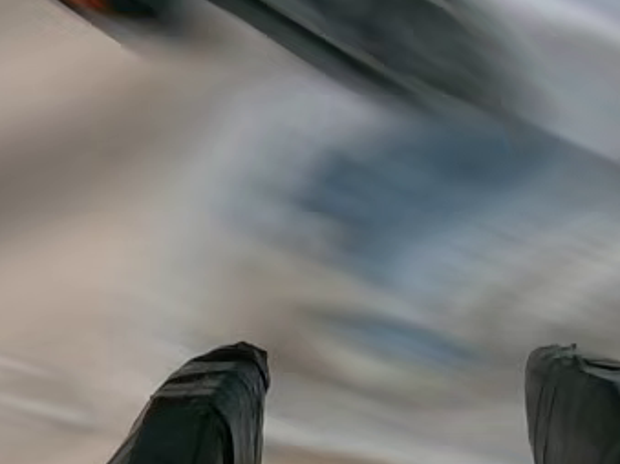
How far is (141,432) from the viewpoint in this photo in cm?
7.0

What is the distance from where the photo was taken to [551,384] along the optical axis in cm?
8.9

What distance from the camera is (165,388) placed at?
0.08 meters

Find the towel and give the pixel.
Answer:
(472,200)

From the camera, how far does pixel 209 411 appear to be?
7.2cm
